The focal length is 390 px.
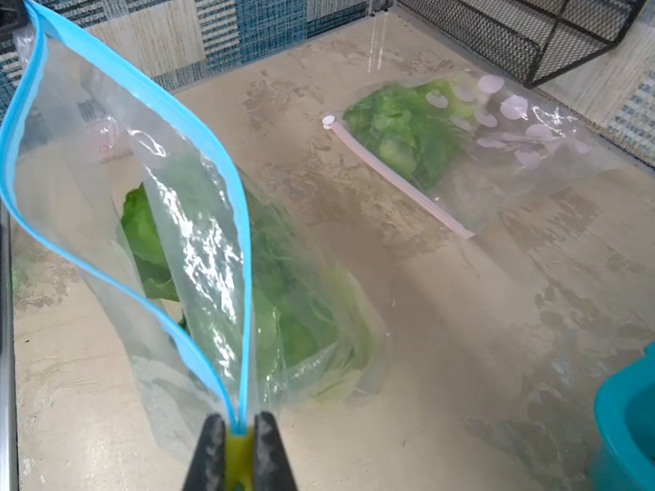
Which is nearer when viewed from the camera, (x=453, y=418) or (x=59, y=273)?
(x=453, y=418)

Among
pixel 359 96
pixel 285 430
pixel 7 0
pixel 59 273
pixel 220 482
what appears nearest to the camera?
pixel 220 482

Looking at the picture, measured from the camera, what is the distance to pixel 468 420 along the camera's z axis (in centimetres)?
36.5

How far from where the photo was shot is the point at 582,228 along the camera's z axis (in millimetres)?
484

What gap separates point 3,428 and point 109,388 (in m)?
0.105

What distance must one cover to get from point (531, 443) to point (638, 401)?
0.094 metres

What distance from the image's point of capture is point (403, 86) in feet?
1.575

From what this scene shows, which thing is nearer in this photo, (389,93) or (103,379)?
(103,379)

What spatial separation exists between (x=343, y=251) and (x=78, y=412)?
310mm

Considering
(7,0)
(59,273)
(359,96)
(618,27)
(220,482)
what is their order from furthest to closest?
(359,96)
(618,27)
(59,273)
(7,0)
(220,482)

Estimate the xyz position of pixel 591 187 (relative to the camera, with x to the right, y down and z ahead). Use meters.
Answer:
(0.285, -0.063, 0.517)

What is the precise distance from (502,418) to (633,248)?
23.0cm

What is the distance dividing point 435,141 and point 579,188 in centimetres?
19.6

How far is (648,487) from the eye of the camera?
0.827 feet

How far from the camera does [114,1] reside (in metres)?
0.531

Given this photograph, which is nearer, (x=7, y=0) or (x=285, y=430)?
(x=7, y=0)

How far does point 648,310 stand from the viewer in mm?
435

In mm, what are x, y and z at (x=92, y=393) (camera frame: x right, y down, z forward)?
(-228, 135, 343)

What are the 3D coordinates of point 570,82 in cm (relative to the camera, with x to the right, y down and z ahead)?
(30.9, -20.3, 59.5)

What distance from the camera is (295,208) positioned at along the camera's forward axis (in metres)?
0.482

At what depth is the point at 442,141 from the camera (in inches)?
16.63

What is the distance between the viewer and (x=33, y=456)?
309mm

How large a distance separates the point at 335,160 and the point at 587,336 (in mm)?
304
